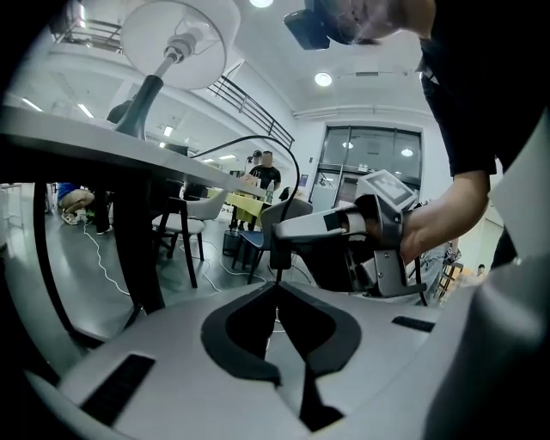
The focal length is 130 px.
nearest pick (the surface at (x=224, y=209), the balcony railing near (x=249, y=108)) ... The balcony railing near (x=249, y=108).
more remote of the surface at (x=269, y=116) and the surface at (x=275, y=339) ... The surface at (x=269, y=116).
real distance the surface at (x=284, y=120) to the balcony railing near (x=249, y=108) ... 165 cm.
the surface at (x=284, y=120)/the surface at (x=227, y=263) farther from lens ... The surface at (x=284, y=120).
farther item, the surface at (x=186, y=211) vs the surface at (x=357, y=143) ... The surface at (x=357, y=143).
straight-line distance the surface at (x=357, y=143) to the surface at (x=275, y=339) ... 537 cm.
